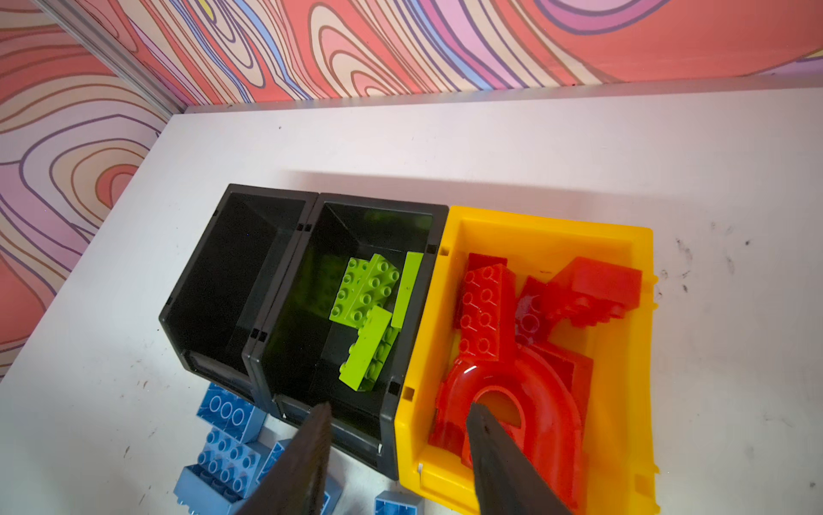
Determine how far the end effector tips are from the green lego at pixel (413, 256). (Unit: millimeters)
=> 169 millimetres.
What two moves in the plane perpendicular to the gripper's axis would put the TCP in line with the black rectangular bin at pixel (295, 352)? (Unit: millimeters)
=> Left 83 millimetres, then down 93 millimetres.
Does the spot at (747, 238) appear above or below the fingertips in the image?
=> Above.
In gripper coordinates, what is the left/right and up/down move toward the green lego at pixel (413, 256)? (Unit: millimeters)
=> Right 18 millimetres, then down 27 millimetres.
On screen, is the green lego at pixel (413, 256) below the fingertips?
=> No.
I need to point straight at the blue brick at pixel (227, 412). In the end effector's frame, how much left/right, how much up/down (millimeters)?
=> Left 158 millimetres, then down 161 millimetres.
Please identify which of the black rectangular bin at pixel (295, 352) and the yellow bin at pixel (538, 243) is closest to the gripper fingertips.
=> The yellow bin.
